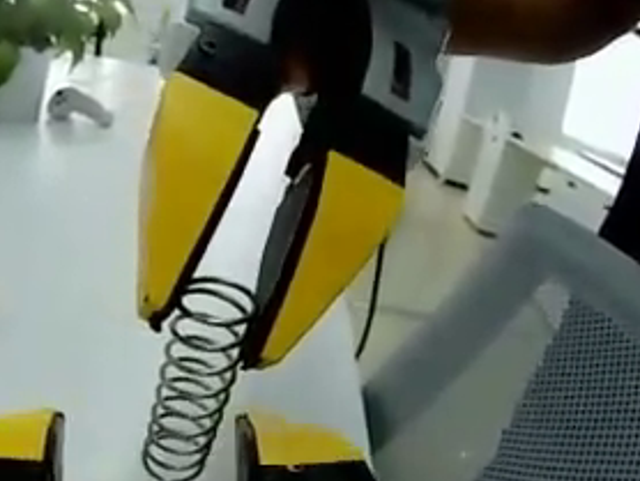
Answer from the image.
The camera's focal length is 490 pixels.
### Next, the distance between the spot at (33, 378) and the spot at (424, 433). I need it in meters. A rough figure will do. Answer in a sentence.
It comes to 0.24 m.

### Depth check: is the spot at (507, 79) in front of the spot at (111, 367) from the camera's point of view?
No.

### Depth reading at the spot at (387, 169) (meters)? A rough figure will do. Tell me briefly.
0.11 m or so.

